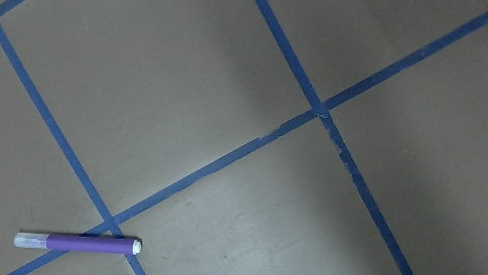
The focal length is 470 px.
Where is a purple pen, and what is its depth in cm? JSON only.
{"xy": [24, 240], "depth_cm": 45.6}
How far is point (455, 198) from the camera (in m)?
0.439
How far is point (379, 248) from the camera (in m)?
0.447
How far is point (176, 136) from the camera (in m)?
0.437
